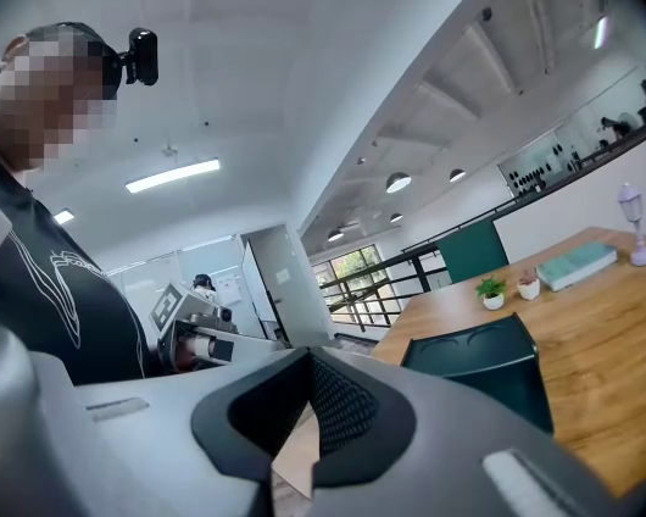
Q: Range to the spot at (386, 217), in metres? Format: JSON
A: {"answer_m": 6.034}
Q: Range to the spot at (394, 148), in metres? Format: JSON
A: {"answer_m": 3.709}
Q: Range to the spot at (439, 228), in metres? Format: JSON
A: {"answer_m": 5.349}
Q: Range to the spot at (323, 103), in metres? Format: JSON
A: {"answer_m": 1.779}
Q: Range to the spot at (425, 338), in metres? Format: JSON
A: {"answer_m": 0.382}
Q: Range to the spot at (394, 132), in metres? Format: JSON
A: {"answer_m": 3.324}
